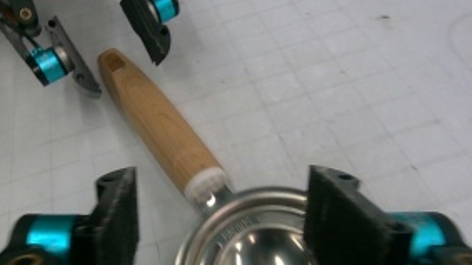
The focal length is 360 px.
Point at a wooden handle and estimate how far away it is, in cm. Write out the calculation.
Location: (180, 152)
Opposite edges: (138, 133), (172, 106)
Size in pixels = sqrt((172 - 138)^2 + (133 - 106)^2) = 43 px
Physical size: about 2.1 cm
Distance = focal length * physical size / size in pixels = 360 * 2.1 / 43 = 17.6 cm
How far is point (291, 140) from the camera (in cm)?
17.8
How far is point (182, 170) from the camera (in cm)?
15.7
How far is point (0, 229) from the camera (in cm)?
18.1
